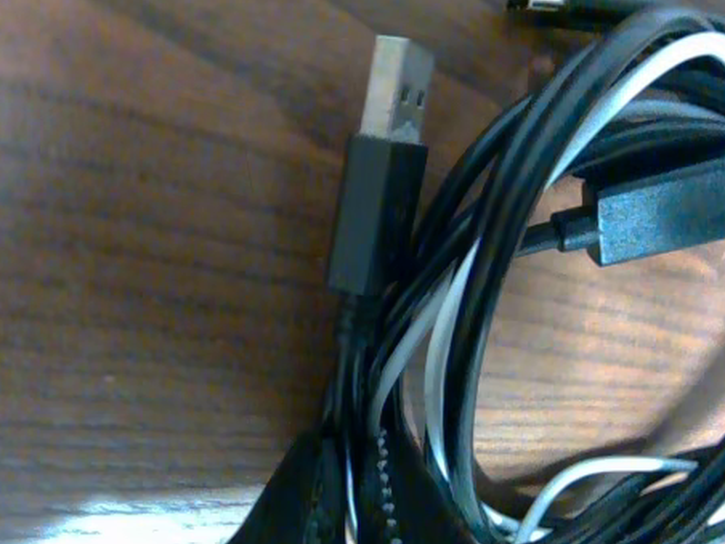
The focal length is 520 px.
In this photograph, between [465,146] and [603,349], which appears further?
[603,349]

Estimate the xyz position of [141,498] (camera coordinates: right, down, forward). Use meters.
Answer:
(-0.037, 0.038, 0.085)

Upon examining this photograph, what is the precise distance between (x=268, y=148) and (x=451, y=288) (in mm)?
36

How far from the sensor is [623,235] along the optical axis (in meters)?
0.08

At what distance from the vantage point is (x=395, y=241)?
0.08m

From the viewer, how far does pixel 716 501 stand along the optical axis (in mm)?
129

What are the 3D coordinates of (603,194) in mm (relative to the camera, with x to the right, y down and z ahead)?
(37, -12, 81)

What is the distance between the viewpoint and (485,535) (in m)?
0.11

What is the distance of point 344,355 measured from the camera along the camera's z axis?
0.282ft

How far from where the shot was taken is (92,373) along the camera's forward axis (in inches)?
3.04

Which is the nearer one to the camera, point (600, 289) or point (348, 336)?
point (348, 336)

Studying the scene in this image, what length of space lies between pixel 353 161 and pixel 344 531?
0.184 ft

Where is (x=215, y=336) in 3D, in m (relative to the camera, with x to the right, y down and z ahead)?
(-0.024, 0.010, 0.084)

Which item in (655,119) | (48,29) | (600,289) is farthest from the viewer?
(600,289)

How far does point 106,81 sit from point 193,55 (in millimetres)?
12

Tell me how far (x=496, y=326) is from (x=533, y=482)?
0.146ft

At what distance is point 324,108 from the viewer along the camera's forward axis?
82 mm

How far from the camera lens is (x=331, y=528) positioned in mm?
77

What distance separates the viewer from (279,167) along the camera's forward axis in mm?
82

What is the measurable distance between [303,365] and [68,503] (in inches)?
1.69

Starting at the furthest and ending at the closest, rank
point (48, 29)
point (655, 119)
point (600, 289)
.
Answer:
point (600, 289) → point (655, 119) → point (48, 29)

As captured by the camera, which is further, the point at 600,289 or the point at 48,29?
the point at 600,289

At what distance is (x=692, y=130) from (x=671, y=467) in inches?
3.60
